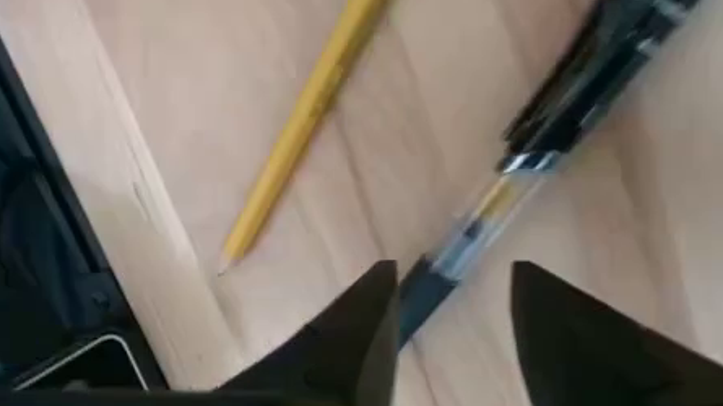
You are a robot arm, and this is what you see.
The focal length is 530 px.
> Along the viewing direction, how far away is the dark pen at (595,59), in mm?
99
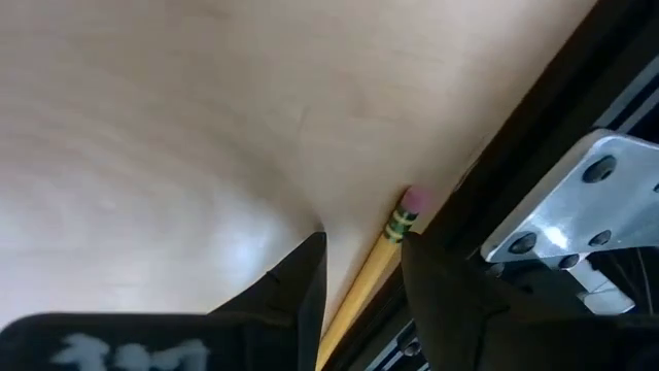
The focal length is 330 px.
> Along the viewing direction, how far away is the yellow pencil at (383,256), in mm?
119
